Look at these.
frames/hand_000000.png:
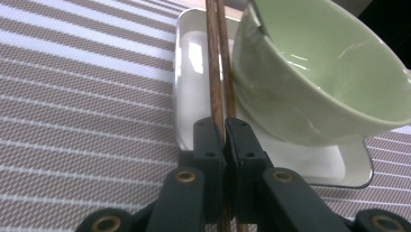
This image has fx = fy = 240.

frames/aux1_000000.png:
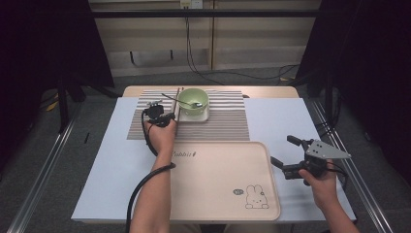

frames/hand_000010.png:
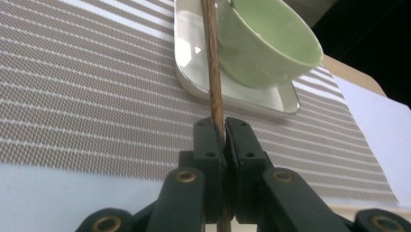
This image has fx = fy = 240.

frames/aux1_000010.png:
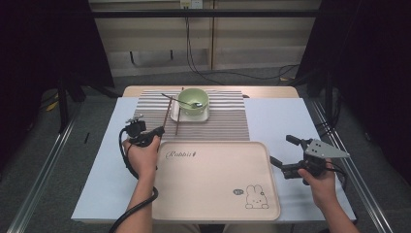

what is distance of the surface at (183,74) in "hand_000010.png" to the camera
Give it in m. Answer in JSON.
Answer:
{"result_m": 0.213}
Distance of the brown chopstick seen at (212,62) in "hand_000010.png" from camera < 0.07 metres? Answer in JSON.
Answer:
{"result": false}
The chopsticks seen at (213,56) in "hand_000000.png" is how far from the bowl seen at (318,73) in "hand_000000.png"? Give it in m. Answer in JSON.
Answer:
{"result_m": 0.110}
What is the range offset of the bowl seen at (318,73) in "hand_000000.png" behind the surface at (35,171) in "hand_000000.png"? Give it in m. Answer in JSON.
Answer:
{"result_m": 0.099}
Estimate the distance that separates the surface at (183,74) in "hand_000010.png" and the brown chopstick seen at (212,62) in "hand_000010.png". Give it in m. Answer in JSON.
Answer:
{"result_m": 0.073}
